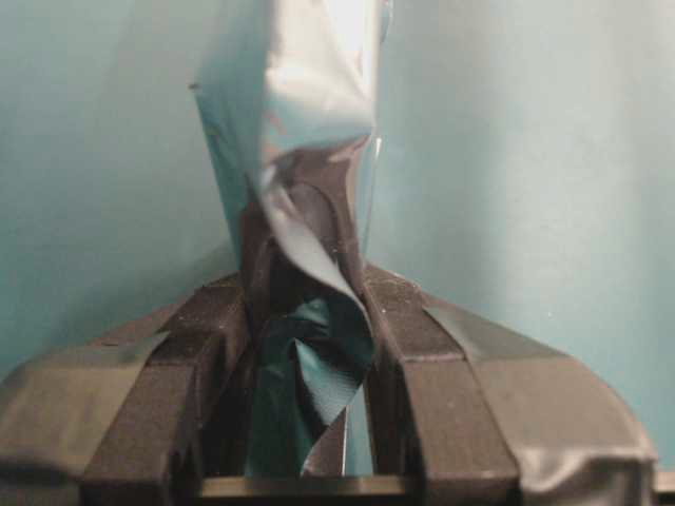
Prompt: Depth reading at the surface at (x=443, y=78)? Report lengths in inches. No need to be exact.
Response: 8

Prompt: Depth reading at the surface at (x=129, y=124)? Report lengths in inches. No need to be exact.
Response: 7

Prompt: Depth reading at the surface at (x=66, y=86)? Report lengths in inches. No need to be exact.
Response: 8

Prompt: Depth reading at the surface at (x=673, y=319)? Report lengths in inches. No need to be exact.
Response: 7

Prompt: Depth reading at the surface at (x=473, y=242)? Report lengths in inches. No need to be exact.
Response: 7

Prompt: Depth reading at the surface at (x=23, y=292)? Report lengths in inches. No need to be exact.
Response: 6

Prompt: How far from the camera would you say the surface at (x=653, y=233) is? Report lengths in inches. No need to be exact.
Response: 7

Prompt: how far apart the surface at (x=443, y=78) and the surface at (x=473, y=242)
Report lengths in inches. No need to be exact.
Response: 2

